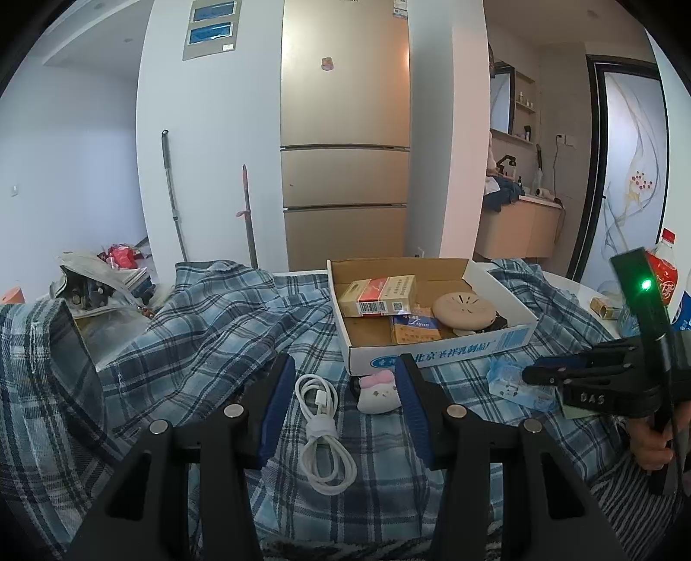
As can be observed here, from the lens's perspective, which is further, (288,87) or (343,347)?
(288,87)

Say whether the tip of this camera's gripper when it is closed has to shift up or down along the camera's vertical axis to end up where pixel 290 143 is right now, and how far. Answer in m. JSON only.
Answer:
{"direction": "up", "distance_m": 0.589}

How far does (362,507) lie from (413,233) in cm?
160.0

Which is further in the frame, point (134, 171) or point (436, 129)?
point (134, 171)

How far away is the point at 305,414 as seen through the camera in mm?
198

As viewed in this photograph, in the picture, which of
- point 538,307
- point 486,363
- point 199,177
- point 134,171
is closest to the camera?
point 486,363

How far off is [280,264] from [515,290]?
1.454m

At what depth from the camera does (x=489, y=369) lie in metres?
0.234

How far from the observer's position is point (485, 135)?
3.420 feet

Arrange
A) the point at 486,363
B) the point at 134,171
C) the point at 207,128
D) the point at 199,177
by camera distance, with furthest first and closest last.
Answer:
the point at 134,171 → the point at 199,177 → the point at 207,128 → the point at 486,363

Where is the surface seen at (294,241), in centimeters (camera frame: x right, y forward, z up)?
(-21.0, 107.3, 20.6)

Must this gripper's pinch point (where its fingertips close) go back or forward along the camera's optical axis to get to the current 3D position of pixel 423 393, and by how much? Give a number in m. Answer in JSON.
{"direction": "back", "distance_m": 0.050}

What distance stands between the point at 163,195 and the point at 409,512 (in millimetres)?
1755

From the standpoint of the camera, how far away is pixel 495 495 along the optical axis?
0.432 ft

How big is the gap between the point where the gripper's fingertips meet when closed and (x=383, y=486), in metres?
0.106

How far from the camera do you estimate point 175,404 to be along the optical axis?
0.183 m

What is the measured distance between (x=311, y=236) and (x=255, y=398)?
103.6 cm

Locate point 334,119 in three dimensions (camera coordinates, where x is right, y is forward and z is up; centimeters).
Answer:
(-4.4, 85.7, 65.2)

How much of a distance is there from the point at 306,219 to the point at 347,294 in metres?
0.782

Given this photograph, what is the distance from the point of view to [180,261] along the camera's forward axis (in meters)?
1.474

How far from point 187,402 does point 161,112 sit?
167.7 cm

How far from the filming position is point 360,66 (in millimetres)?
755

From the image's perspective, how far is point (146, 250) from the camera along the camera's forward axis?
2615mm

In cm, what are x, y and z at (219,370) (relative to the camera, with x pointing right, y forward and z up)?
(-11.6, 21.8, -7.3)

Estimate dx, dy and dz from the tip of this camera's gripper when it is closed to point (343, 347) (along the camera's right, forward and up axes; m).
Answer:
(-0.001, 0.121, -0.019)

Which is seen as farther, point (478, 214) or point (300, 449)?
point (478, 214)

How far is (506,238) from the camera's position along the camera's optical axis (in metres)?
1.361
